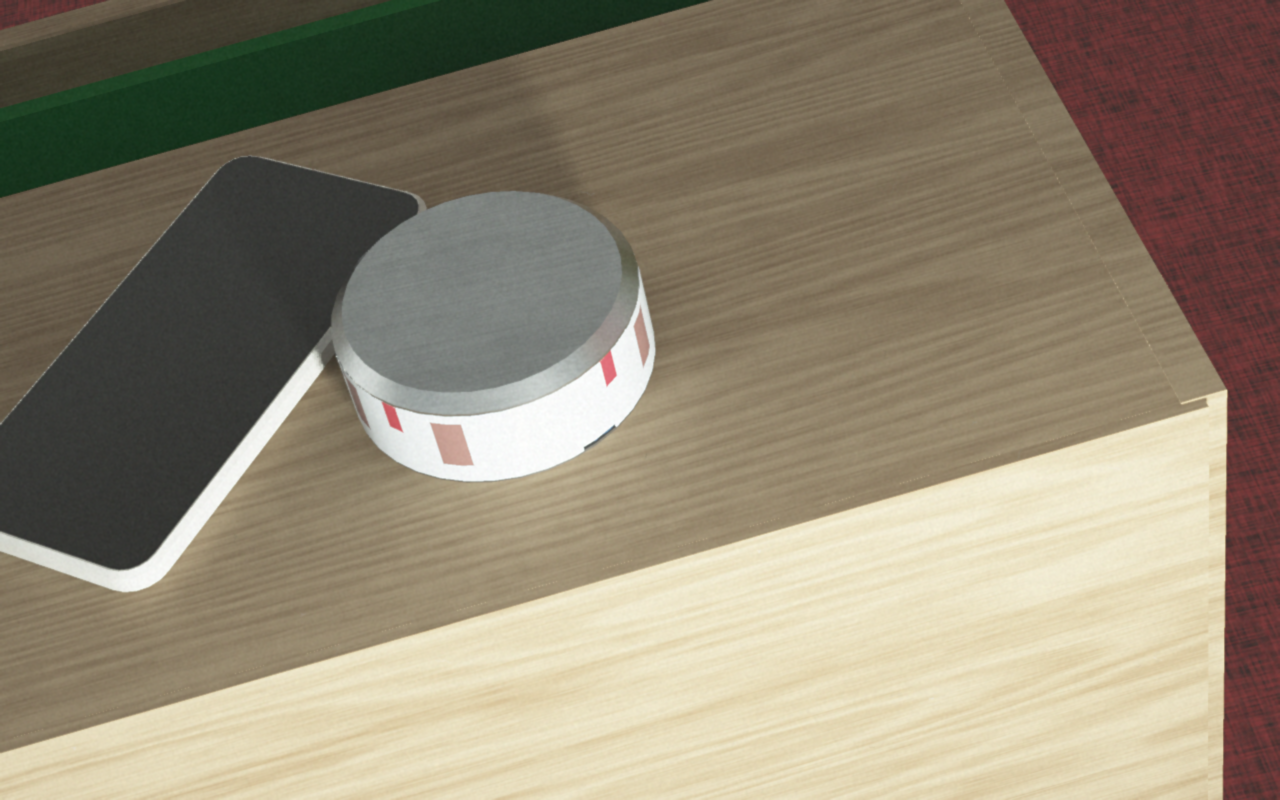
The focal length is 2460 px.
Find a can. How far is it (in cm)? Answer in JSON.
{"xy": [494, 336], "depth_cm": 65.0}
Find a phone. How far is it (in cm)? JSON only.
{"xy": [185, 371], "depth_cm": 69.9}
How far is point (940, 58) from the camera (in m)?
0.752
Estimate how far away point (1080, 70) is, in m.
3.026
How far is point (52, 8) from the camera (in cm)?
347.8
